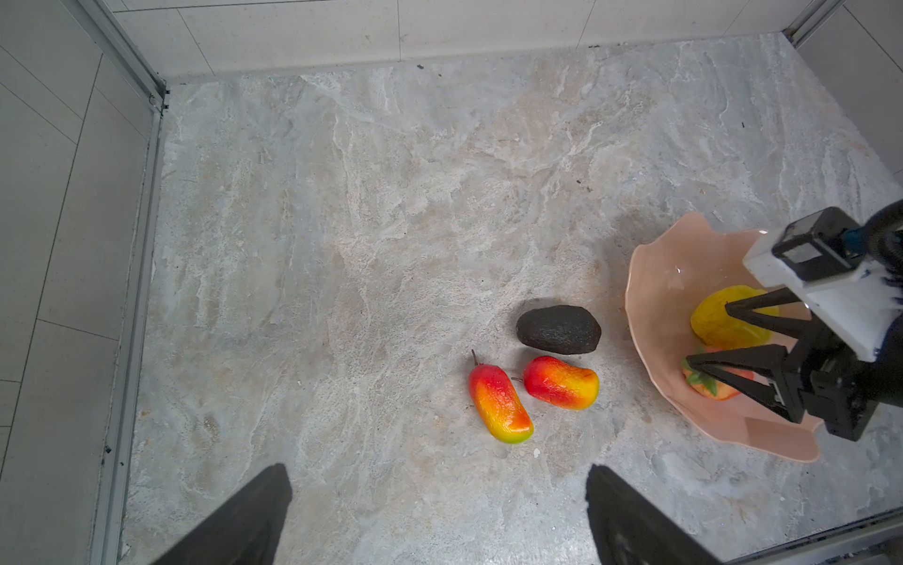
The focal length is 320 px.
To keep a tool well away from the yellow fruit at (722, 332), on which side of the red mango at (566, 385) should it wait, right or left in the image?
A: right B: left
Answer: B
If this photo were rotated 90 degrees clockwise, would the yellow fruit at (722, 332) be above or below the red mango at (566, 385)?
A: above B: below
Answer: B
If the image were flipped top to bottom before planning, on which side, left or right, would the fruit bowl at (691, 262) appear?
A: right B: left
Answer: A
